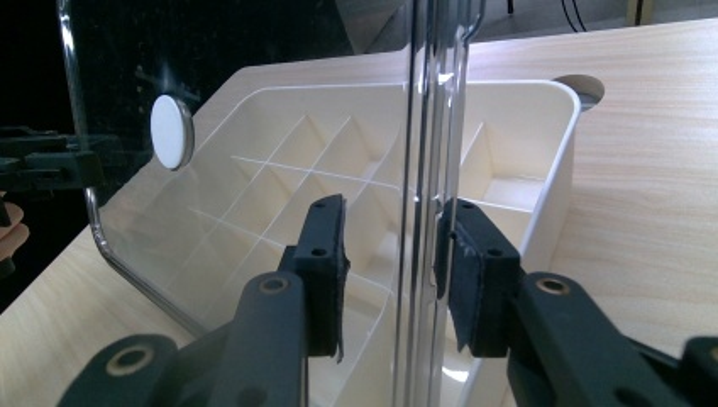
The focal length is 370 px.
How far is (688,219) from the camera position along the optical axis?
0.195 meters

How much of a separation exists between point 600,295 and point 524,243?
0.280ft

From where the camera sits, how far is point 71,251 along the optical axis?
0.494m

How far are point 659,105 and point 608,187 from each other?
0.075 metres

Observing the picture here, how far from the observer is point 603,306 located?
7.36 inches

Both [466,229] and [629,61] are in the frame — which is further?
[629,61]

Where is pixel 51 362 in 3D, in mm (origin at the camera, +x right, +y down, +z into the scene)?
(-303, 157, 361)

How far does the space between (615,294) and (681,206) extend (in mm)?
65

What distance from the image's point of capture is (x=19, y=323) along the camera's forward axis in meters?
0.438

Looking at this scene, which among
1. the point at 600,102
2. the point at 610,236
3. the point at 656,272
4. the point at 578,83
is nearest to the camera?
the point at 656,272

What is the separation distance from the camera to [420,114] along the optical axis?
7.5 centimetres

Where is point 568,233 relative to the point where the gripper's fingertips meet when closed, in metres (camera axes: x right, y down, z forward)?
(0.116, 0.011, 0.106)

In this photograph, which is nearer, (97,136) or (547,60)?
(97,136)

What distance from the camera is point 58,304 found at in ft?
1.392

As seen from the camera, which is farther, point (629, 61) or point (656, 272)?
point (629, 61)

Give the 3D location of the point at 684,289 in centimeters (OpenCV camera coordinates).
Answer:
(15.8, 4.2, 17.7)

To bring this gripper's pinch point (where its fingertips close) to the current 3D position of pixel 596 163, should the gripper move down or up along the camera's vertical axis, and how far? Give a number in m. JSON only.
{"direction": "up", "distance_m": 0.032}

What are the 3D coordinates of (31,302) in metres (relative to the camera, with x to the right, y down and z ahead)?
(-0.409, 0.124, 0.457)

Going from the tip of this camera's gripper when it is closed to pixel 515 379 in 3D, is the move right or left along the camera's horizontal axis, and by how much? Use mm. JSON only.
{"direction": "right", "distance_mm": 21}

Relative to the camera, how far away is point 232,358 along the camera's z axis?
0.170 feet

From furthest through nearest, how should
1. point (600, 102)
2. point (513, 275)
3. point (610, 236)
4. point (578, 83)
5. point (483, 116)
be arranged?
point (578, 83) → point (600, 102) → point (483, 116) → point (610, 236) → point (513, 275)

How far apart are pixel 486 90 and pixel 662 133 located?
0.120 meters

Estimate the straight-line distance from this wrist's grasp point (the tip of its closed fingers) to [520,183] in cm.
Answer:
17.2

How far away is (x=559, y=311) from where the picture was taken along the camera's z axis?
63mm

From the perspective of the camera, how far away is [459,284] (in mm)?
83

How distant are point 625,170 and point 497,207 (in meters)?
0.101

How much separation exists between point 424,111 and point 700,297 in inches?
7.42
